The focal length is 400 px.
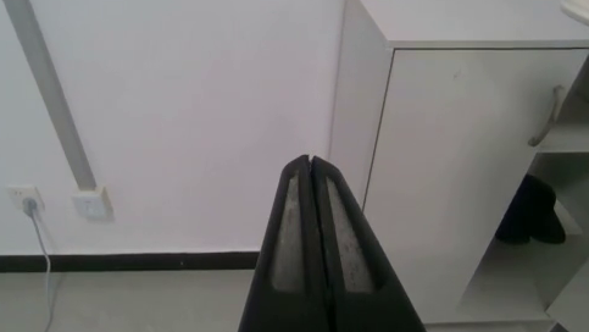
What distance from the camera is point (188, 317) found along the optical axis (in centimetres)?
112.8

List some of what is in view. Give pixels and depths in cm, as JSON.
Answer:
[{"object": "shelf", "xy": [584, 133], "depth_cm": 80.9}]

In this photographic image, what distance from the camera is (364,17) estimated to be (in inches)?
25.69

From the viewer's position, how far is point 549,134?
31.03 inches

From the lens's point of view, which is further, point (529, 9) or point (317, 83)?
point (317, 83)

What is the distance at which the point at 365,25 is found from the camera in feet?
2.116

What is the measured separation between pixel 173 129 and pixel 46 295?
27.91 inches

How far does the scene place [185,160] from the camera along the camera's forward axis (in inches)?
39.49

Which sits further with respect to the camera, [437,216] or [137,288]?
[137,288]

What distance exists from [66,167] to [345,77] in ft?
2.392

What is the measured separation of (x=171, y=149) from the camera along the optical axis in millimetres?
979

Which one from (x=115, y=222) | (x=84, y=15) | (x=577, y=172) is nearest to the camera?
(x=84, y=15)

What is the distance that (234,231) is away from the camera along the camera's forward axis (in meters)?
1.179

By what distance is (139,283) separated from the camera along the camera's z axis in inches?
47.42

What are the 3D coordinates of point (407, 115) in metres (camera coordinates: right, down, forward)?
(0.165, -0.074, 0.597)

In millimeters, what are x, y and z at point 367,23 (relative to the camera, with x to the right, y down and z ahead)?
(111, -218, 627)

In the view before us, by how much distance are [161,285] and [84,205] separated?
0.350 metres

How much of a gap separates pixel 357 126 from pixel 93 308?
96.5cm
